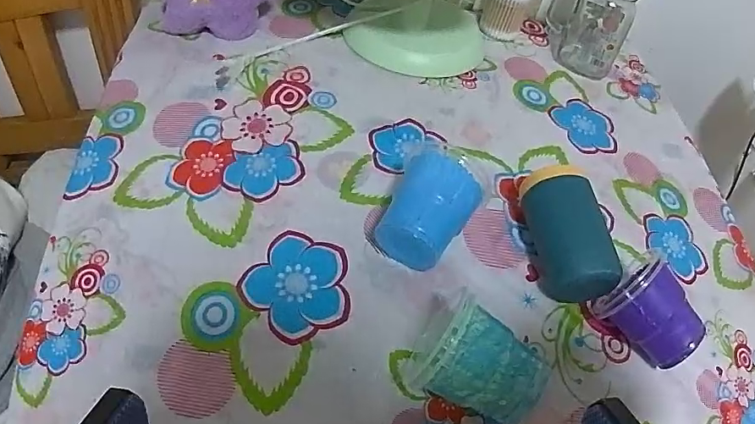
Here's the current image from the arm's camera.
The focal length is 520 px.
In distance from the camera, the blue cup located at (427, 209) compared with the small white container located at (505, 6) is closer.
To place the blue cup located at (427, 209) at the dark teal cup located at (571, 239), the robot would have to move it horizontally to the right in the image.
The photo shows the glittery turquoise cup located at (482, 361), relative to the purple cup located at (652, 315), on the left.
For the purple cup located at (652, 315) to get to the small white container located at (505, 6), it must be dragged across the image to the left.
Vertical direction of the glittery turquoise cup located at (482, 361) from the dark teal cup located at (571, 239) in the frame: down
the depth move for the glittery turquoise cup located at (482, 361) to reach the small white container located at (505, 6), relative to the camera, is farther
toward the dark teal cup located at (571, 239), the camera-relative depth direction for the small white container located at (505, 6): closer
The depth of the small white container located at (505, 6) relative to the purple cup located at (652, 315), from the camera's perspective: farther.
